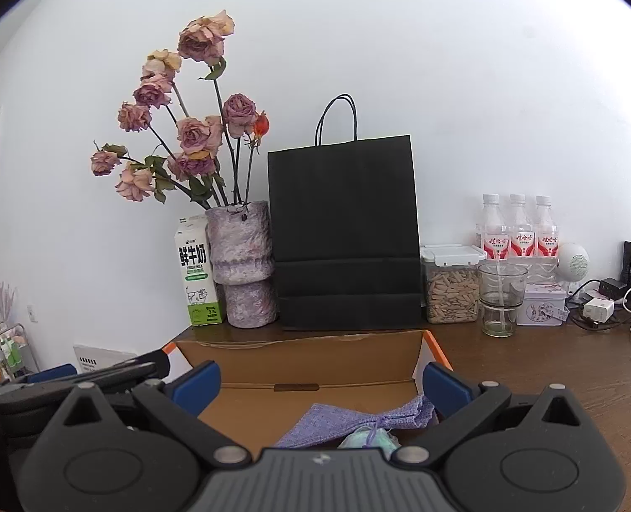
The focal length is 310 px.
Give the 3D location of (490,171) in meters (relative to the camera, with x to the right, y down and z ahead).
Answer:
(0.350, -0.181, 0.544)

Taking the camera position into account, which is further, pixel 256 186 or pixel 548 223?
pixel 256 186

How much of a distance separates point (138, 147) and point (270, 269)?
0.530m

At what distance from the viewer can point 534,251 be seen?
0.511 m

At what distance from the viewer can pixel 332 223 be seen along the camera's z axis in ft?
1.742

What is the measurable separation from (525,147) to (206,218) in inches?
26.39

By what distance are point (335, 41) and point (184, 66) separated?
1.250 ft

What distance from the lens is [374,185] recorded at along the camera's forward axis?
19.67 inches

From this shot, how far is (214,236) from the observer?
22.53 inches

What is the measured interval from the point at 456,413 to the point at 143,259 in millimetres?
874

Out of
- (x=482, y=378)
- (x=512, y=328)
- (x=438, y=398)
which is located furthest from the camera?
(x=512, y=328)

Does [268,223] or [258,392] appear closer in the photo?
[258,392]

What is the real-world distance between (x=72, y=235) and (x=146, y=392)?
1.110 m

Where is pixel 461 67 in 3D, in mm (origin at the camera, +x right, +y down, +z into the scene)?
(298, -407, 513)

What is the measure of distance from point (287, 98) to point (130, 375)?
62.3 cm

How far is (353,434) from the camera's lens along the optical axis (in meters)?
0.208

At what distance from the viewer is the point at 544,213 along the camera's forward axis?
50.1 cm

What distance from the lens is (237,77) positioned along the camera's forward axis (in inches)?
24.38

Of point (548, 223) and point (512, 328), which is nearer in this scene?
point (512, 328)

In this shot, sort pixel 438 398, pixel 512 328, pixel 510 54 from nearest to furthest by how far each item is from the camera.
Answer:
pixel 438 398, pixel 512 328, pixel 510 54

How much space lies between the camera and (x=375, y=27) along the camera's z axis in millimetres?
533

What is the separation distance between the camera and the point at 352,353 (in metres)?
0.361

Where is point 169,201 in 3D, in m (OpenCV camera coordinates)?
(-0.367, -0.145, 0.719)
